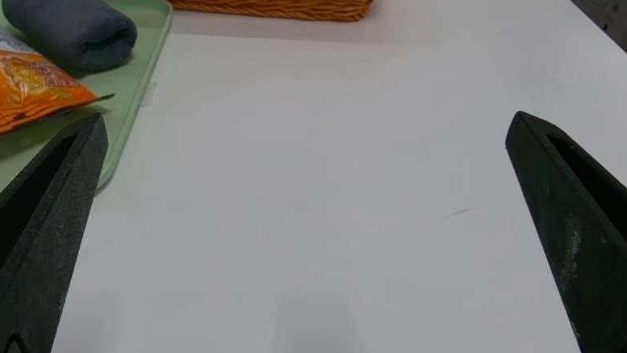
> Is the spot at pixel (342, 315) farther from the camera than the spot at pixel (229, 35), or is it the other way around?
Of the spot at pixel (342, 315) and the spot at pixel (229, 35), the one farther from the camera is the spot at pixel (229, 35).
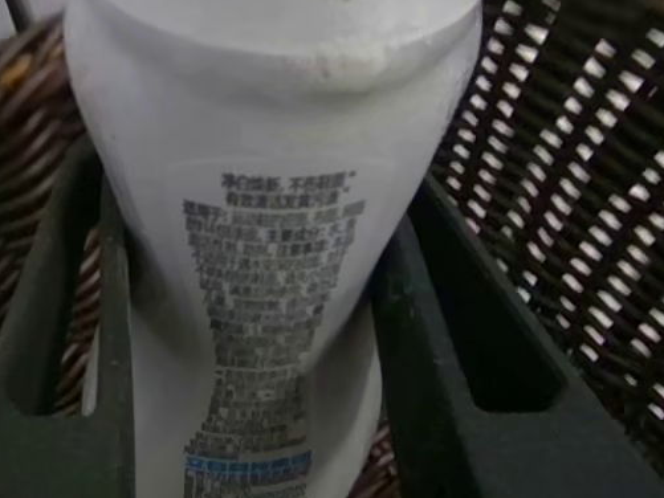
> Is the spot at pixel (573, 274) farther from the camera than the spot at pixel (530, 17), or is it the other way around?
Of the spot at pixel (573, 274) and the spot at pixel (530, 17), the one farther from the camera is the spot at pixel (573, 274).
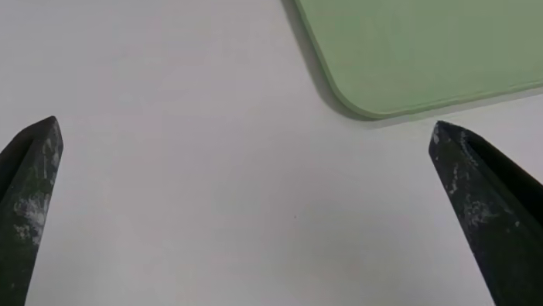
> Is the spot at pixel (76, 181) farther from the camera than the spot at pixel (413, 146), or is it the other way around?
Of the spot at pixel (76, 181) and the spot at pixel (413, 146), the one farther from the camera is the spot at pixel (413, 146).
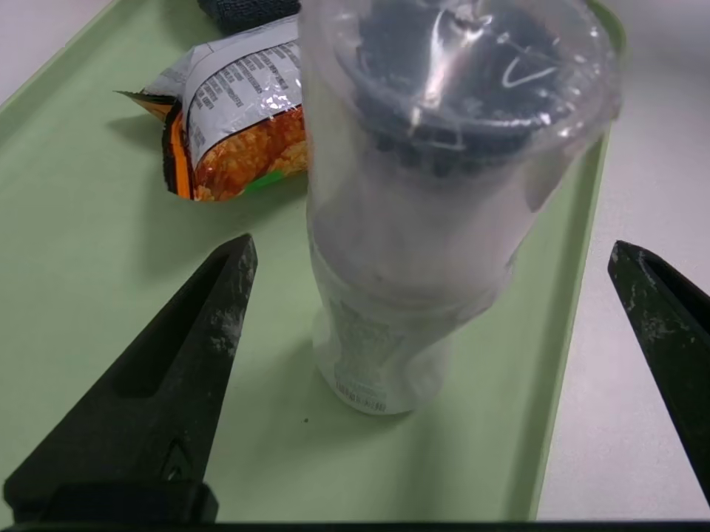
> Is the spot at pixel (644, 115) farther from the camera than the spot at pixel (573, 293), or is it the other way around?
Of the spot at pixel (644, 115) and the spot at pixel (573, 293), the one farther from the camera is the spot at pixel (644, 115).
